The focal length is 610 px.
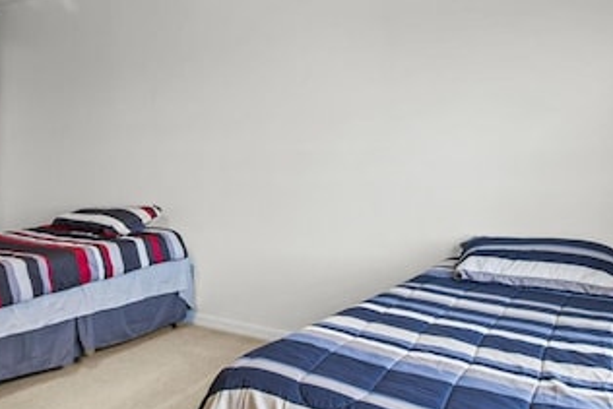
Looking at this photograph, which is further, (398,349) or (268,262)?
(268,262)

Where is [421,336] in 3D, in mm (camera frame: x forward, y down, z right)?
(1999, 404, 346)

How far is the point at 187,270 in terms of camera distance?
4120 mm

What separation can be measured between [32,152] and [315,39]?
2.70 m

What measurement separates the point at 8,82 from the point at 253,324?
120 inches

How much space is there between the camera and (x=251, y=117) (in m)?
3.89

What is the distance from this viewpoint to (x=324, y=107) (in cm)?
365

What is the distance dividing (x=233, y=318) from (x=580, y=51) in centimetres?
251

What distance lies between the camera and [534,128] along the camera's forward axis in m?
3.11

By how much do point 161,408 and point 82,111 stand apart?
2.64m

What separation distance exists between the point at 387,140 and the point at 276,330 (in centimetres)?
138

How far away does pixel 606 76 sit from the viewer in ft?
9.67

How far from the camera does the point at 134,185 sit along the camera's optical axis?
4.37 metres

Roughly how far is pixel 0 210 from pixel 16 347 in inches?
100

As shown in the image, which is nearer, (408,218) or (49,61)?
(408,218)

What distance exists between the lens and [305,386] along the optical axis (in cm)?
159

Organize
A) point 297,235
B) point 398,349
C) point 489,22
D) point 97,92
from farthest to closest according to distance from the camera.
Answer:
1. point 97,92
2. point 297,235
3. point 489,22
4. point 398,349

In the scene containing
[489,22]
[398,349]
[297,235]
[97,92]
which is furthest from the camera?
[97,92]

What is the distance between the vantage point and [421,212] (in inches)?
134

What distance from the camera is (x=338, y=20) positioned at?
356 cm

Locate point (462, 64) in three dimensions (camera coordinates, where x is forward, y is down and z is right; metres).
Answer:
(3.25, -0.73, 0.79)

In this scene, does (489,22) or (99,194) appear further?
(99,194)

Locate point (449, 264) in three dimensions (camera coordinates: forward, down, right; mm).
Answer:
(3202, 291, 690)
